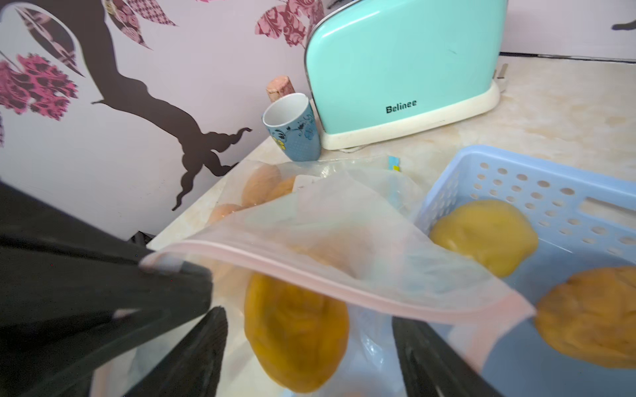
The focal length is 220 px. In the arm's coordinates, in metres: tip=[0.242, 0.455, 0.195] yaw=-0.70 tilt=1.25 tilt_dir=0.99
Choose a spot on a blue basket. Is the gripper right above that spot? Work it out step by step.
Blue basket: pixel (570, 226)
Going straight down, the gripper lands at: (374, 375)
Offset right in the picture ≈ 0.196 m
Offset up in the picture ≈ 0.088 m
Picture right, in the arm's axes = (cos(yaw), sin(yaw)) = (cos(-0.70), sin(-0.70)) = (0.765, -0.644)
Picture up, in the arm's axes = (-sin(yaw), cos(yaw)) = (0.644, 0.765)
Move = offset right × picture right + offset up × picture up = 0.196 × (0.765, -0.644) + 0.088 × (0.644, 0.765) = (0.207, -0.059) m
Goal = tip + move = (0.242, 0.455) + (0.207, -0.059) = (0.449, 0.396) m
Length of the move = √(0.207² + (-0.059)²) = 0.215 m
Lined up (within 0.02 m)? 0.215 ≥ 0.02, so no
